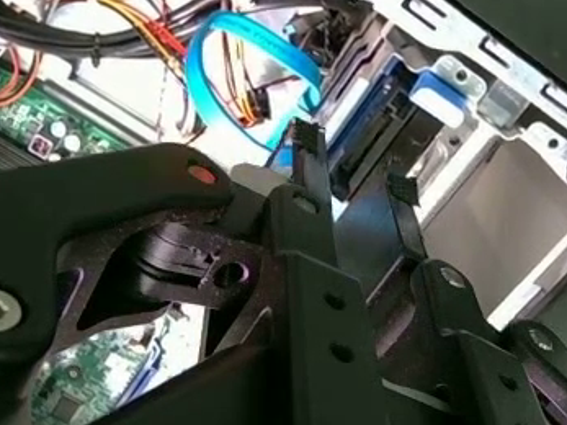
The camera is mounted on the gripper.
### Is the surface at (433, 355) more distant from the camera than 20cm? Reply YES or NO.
NO

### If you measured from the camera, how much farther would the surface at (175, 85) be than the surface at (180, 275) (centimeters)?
Roughly 23.5cm farther from the camera.

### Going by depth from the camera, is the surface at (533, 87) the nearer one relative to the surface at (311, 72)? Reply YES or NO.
YES

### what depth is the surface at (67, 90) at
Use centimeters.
35.5cm.

